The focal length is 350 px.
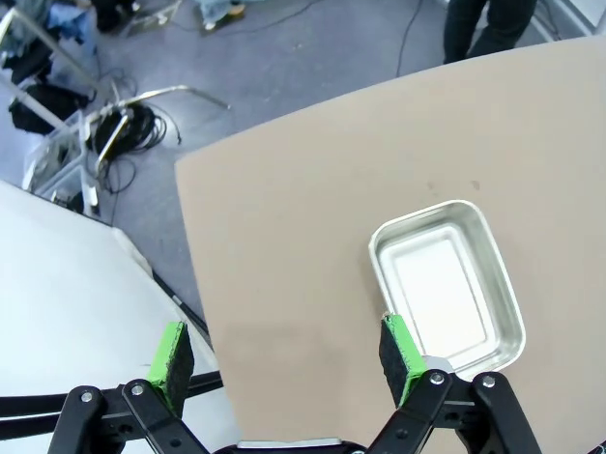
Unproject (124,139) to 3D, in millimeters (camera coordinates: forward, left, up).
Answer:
(1620, 923, 457)

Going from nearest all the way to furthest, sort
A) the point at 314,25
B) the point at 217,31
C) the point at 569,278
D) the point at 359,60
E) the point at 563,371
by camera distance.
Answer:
the point at 563,371 < the point at 569,278 < the point at 359,60 < the point at 314,25 < the point at 217,31

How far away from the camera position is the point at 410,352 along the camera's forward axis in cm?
11.2

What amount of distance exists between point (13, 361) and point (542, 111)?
96.6 centimetres

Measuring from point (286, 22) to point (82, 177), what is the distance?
1.308m

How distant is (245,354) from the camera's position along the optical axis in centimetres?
39.5

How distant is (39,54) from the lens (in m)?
1.391

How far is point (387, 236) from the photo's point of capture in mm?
389

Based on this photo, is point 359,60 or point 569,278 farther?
point 359,60

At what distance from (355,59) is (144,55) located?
1268mm

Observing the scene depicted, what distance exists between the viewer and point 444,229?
391 mm

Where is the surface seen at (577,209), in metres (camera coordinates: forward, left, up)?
(0.363, -0.362, 0.026)

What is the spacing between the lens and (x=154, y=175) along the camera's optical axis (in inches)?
61.13

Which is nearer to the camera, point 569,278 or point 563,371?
point 563,371

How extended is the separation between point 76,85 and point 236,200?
6.892ft

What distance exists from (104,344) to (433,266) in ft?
2.648

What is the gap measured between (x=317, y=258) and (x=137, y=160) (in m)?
1.496

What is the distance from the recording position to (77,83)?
1793mm

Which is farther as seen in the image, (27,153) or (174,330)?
(27,153)

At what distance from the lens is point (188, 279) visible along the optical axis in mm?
1393

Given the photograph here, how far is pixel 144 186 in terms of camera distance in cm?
154.8

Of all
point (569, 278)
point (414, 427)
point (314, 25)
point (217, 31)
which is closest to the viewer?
point (414, 427)

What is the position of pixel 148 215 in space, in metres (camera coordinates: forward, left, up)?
(1.506, 0.709, 0.053)
